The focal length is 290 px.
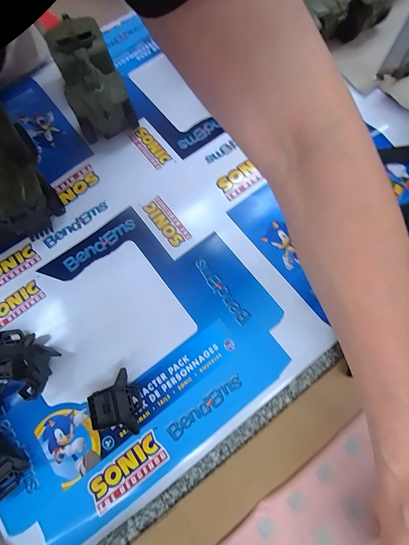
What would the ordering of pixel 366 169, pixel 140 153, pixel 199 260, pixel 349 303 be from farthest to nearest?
pixel 140 153 → pixel 199 260 → pixel 349 303 → pixel 366 169

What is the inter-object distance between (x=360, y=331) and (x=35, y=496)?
372mm

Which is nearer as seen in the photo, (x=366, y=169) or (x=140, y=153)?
(x=366, y=169)

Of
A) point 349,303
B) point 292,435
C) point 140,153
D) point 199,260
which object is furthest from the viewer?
point 140,153

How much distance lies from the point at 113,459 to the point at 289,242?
0.334m

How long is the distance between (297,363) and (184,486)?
183 millimetres

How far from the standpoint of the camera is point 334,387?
0.323m

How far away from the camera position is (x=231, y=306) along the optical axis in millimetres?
364

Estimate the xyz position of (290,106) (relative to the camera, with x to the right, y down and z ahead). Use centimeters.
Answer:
(4.6, -8.9, 15.5)

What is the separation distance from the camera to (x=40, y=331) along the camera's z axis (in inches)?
14.38

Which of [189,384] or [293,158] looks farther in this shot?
[189,384]

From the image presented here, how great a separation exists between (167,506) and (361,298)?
298 mm

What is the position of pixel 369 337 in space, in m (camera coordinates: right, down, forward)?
(0.103, 0.041, 0.180)

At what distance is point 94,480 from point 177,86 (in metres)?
0.539

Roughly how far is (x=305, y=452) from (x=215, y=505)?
0.109m

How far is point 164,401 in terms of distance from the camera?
1.103 feet

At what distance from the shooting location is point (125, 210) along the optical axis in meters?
0.402

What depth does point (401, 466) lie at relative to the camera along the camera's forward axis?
7.43 inches

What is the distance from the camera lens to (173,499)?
1.007 feet

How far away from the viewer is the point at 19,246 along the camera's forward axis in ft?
1.299

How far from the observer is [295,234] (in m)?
0.206

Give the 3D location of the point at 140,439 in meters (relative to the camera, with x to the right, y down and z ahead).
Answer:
(-0.072, 0.188, 0.324)

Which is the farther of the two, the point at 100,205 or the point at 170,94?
the point at 170,94
